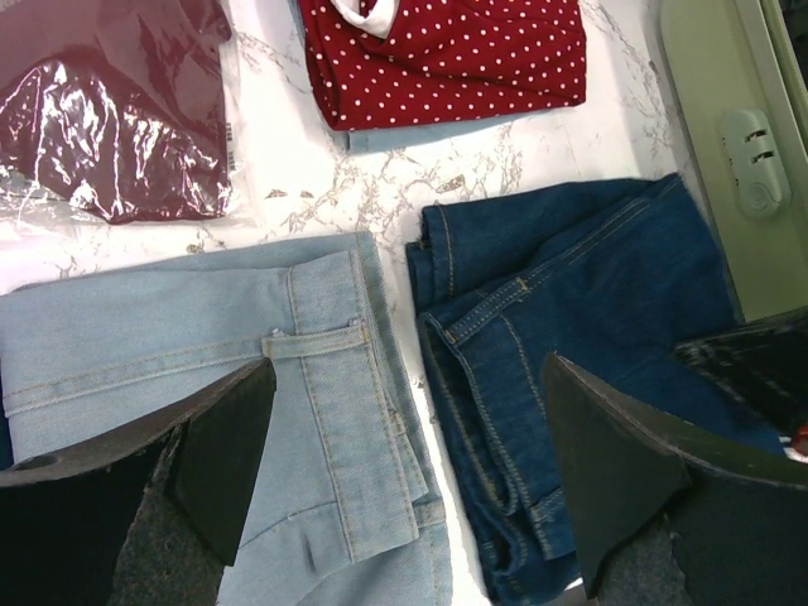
Q: I want to know the distance between the gripper fingertips and the dark jeans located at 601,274.
A: ~0.239 meters
Q: I want to know the distance between the gripper fingertips and the red polka-dot cloth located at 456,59.
A: ~0.255 meters
Q: I want to know the distance between the gripper fingertips and the maroon garment located at 114,95.
A: ~0.244 meters
